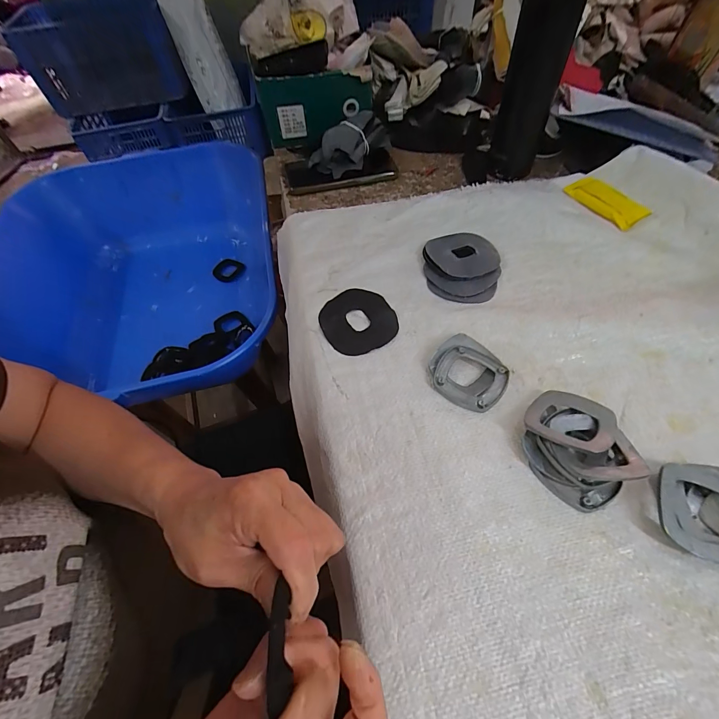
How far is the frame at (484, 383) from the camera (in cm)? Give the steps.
Opposite edges: (436, 349), (499, 400)
Physical size ≈ 7.6 cm
Size in pixels = √((499 − 436)² + (400 − 349)²) = 81 px
Focal length ≈ 350 px
Distance from the camera = focal length × physical size / size in pixels = 350 × 7.6 / 81 = 32.8 cm
